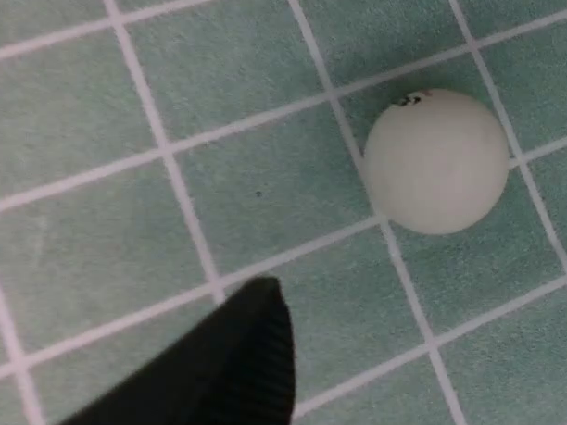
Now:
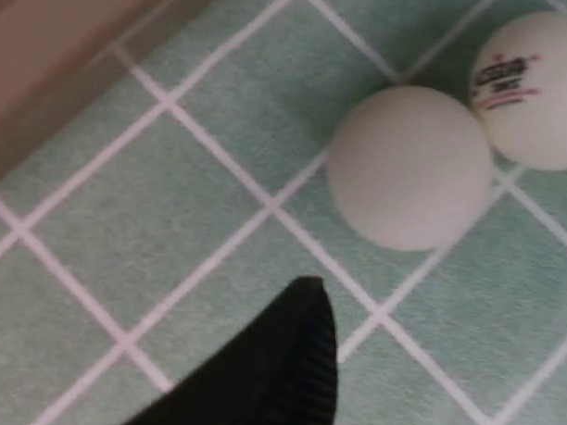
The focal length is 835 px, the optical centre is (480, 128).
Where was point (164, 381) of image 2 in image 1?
[491, 84]
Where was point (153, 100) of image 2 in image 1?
out of view
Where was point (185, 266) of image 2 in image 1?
[528, 15]
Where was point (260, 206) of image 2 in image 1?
out of view
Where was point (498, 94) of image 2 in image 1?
out of view
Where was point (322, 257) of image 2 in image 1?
out of view
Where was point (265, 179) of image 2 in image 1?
out of view
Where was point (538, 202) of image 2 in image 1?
out of view
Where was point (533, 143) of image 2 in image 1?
out of view
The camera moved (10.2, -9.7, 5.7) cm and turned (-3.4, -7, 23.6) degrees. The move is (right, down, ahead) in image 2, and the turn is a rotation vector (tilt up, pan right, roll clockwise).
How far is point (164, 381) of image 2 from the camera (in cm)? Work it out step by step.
Same point in image 1: (491, 84)
Lens distortion: small
With the camera's turn undone = (491, 84) rotated by (3.4, 7, -23.6) degrees = (562, 13)
Parallax in x = 562 - 164 = 398 px
Pixels from centre = 562 - 480 = 82 px
Depth = (focal length × move right - pixels from centre × move ahead) / parallax = (835 × 10.2 - 82 × 5.7) / 398 = (8517 - 467.4) / 398 = 8049.6 / 398 = 20.2 cm
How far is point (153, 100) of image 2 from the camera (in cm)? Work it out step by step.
Same point in image 1: out of view, so can't triangulate
Depth ≈ 21.8 cm
